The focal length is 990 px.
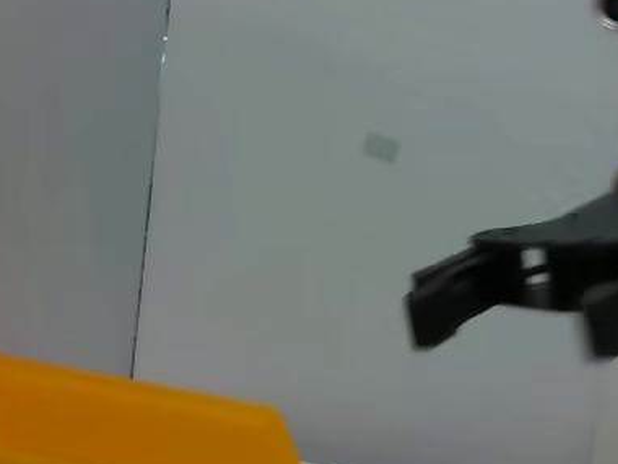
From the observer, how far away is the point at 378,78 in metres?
0.857

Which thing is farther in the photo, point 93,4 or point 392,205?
point 392,205

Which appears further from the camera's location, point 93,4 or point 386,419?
point 386,419

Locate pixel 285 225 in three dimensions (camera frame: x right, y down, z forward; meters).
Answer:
(-0.021, -0.006, 0.873)

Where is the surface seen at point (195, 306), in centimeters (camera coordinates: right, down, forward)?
(-10.1, 6.7, 88.5)

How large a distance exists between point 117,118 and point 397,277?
0.276 m

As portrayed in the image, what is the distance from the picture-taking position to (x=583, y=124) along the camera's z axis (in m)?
0.842

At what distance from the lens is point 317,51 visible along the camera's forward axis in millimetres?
861

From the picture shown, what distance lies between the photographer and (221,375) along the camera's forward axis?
88.6cm

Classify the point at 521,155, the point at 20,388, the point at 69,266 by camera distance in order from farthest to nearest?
the point at 521,155, the point at 69,266, the point at 20,388

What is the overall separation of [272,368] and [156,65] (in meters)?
0.286

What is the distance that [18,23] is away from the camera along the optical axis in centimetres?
64.6

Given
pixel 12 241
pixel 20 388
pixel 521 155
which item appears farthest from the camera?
pixel 521 155

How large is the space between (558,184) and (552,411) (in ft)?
0.627

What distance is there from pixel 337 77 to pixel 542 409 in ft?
1.089

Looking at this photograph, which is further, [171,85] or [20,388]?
[171,85]

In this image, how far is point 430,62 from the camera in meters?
0.851

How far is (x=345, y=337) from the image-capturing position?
2.862ft

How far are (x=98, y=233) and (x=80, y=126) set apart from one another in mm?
95

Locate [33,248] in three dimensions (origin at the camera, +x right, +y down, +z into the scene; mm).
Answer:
(-197, 12, 700)

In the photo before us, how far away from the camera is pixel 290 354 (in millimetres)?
879

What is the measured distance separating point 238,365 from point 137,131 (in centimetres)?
22.6

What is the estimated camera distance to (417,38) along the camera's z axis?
851 millimetres
